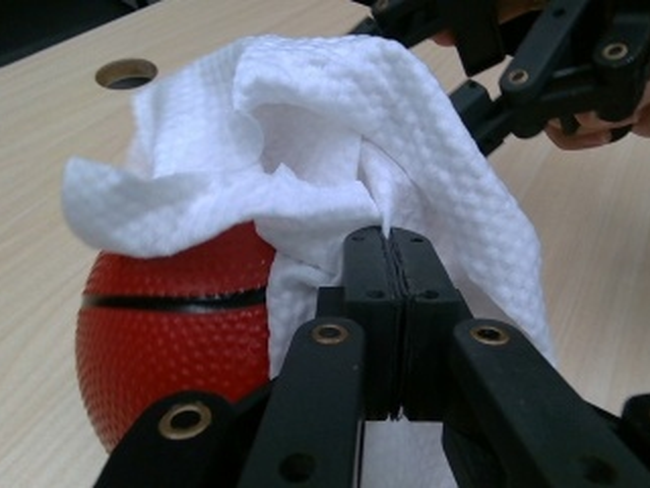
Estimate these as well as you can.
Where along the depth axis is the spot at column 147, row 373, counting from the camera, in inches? 3.9 in
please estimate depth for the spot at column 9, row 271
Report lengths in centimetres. 25.1 cm
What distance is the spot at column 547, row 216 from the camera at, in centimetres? 28.9 cm
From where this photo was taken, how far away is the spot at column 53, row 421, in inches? 7.9 in
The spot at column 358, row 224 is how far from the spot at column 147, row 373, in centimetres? 6.0 cm
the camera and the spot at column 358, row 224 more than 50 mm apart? Yes
